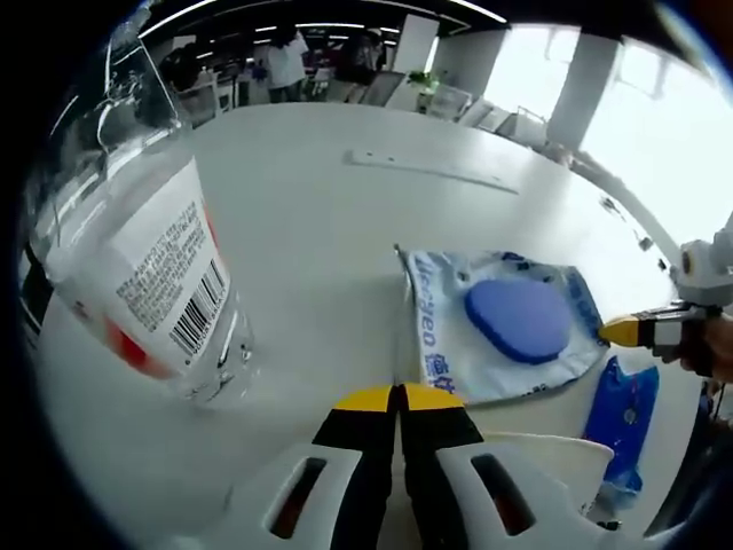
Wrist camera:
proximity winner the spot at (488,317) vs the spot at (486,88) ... The spot at (488,317)
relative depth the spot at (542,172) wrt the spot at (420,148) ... 18 cm
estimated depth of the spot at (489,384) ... 13 cm
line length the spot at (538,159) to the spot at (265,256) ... 101 cm
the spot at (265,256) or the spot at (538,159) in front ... The spot at (265,256)
